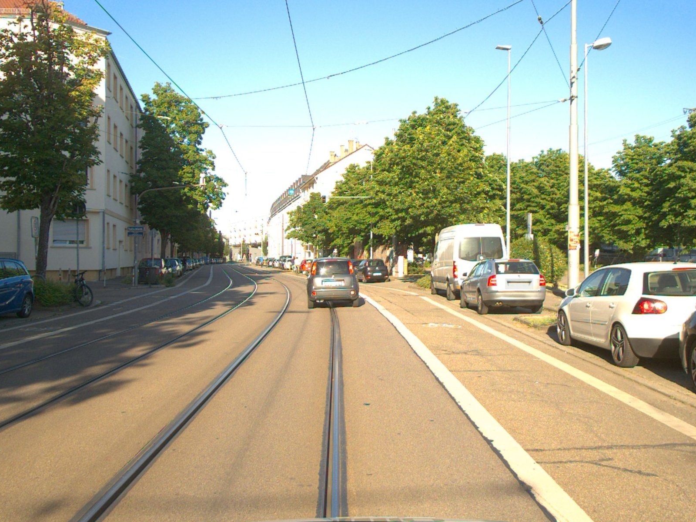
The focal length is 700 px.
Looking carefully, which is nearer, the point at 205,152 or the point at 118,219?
the point at 118,219

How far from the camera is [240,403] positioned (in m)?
7.53

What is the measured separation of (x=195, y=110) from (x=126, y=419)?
50.9m

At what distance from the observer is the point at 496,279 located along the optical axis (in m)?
18.6

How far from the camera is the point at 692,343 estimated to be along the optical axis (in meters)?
8.48

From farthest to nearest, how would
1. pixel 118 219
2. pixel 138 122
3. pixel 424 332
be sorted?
1. pixel 138 122
2. pixel 118 219
3. pixel 424 332

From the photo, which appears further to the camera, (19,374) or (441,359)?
(441,359)

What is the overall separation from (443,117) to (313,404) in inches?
1699

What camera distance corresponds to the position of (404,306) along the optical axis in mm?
21641

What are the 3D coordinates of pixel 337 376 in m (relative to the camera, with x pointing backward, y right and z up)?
(-9.34, -0.14, -1.46)

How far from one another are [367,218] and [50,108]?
34211 mm

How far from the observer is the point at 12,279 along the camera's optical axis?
18.1 metres

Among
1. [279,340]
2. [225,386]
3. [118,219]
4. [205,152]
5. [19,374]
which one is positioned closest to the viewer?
[225,386]

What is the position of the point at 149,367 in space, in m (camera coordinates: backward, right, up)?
(-10.00, -2.82, -1.44)

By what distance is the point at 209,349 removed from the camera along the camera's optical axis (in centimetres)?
1192

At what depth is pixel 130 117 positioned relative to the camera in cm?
5652

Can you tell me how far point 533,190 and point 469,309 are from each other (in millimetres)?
51106

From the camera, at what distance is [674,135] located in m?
50.9

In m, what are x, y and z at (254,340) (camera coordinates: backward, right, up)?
(-13.40, -1.78, -1.45)

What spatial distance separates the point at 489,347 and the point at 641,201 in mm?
48257

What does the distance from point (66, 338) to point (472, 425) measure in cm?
1027

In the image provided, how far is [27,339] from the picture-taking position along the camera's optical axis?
14189 millimetres
